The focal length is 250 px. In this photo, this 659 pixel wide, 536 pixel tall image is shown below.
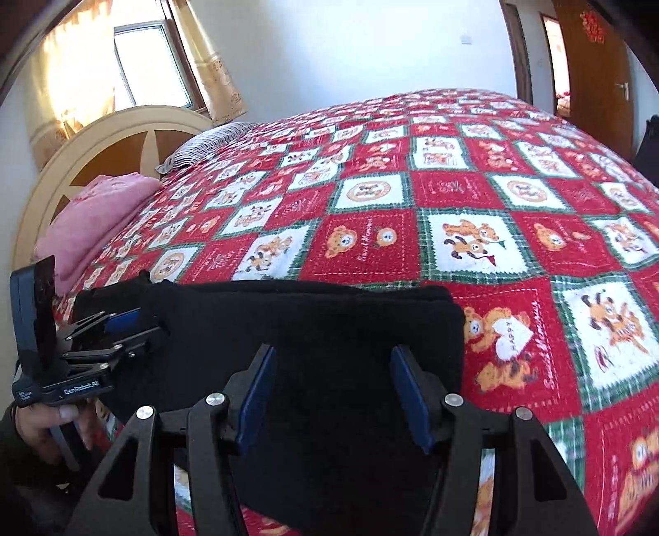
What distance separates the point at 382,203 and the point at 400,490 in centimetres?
24.8

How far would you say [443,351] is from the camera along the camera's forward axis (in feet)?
0.408

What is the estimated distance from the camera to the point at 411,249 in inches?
7.57

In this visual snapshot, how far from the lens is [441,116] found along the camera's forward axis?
48.3 cm

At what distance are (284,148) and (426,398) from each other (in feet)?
2.089

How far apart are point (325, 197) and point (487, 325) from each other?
0.779 feet

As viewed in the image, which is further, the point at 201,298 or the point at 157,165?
the point at 157,165

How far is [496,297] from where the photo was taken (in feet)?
0.455

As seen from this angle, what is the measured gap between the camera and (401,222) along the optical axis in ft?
0.725

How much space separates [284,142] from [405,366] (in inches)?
27.62

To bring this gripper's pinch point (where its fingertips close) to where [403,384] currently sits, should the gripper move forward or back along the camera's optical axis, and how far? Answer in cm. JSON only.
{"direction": "back", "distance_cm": 3.1}

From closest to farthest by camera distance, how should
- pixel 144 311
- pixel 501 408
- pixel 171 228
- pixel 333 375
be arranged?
pixel 501 408, pixel 333 375, pixel 144 311, pixel 171 228

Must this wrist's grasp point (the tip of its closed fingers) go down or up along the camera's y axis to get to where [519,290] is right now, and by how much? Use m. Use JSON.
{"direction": "up", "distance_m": 0.032}

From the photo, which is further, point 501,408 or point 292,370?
point 292,370

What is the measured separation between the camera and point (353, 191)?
0.292 metres

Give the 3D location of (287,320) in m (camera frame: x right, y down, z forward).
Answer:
(-0.028, 0.023, 0.157)

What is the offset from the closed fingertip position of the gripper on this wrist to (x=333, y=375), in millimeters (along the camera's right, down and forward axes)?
(-1, 19, 18)

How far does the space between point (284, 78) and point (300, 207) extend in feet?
7.565

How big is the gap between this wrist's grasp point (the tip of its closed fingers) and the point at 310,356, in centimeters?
3.3

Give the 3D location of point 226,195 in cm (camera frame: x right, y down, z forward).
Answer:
(-20.4, -17.0, 43.8)

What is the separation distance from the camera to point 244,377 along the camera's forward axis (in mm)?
93

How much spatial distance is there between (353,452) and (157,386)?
170 millimetres

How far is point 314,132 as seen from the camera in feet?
2.094

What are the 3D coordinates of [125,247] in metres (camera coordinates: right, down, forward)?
(-0.494, -0.086, 0.452)

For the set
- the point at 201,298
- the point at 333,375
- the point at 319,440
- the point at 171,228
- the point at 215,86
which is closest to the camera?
the point at 319,440

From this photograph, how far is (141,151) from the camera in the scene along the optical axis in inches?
38.54

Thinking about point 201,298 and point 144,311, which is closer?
point 201,298
